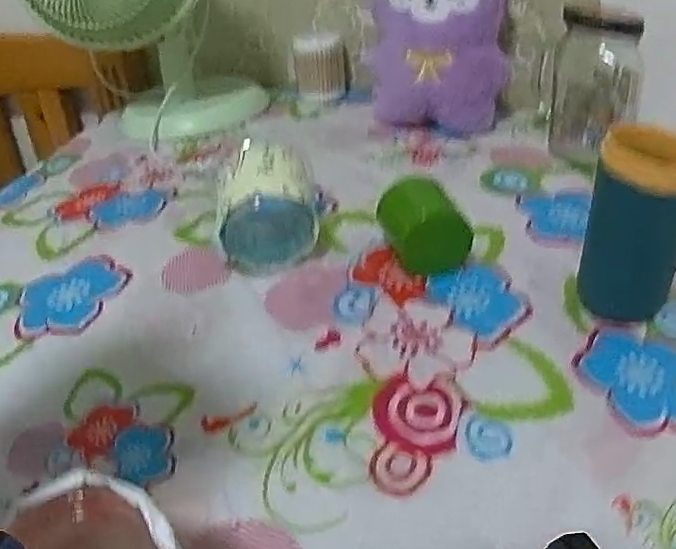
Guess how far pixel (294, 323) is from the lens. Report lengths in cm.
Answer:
35.8 centimeters.
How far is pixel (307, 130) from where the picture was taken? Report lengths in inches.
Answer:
24.0 inches.
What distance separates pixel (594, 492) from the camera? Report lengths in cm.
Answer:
25.0 centimeters.
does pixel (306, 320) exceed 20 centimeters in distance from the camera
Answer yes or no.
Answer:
Yes.
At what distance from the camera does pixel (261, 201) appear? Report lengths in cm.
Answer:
37.2 centimeters.
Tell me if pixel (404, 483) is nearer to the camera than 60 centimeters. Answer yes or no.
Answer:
Yes.
